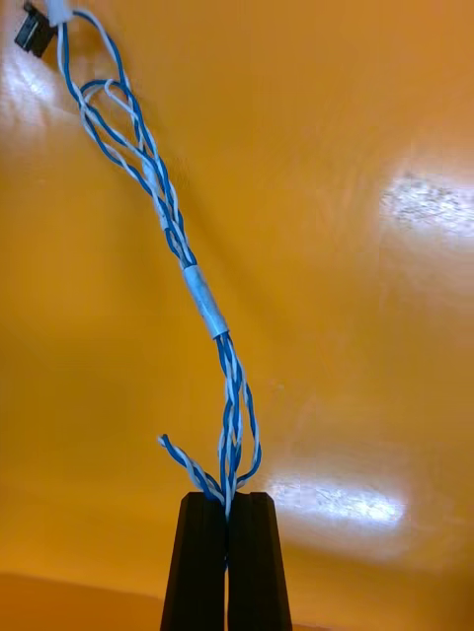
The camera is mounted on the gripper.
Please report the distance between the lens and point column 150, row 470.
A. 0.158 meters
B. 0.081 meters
A
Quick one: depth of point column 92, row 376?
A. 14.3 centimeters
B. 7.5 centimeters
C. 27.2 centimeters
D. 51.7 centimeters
A
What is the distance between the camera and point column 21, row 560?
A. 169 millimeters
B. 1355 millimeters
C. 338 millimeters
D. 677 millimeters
A
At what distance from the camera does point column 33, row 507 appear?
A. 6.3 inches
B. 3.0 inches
A
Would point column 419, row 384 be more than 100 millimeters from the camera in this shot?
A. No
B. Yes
B
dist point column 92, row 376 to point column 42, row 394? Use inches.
0.8 inches.
